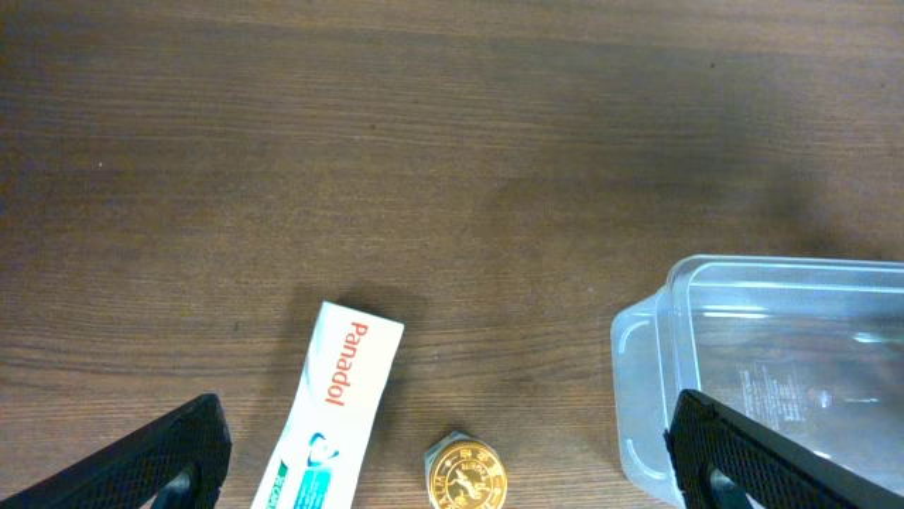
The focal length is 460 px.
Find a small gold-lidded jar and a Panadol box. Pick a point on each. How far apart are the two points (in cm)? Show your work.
Small gold-lidded jar: pixel (464, 474), depth ≈ 22.9 cm
Panadol box: pixel (335, 407), depth ≈ 25.0 cm
Offset across the image ≈ 7.4 cm
Depth offset = 25.0 − 22.9 = 2.1 cm
Distance = √(offset across the image² + depth offset²) = √(7.4² + 2.1²) = 7.7 cm
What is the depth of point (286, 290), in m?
0.298
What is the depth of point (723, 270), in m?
0.228
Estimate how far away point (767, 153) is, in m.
0.374
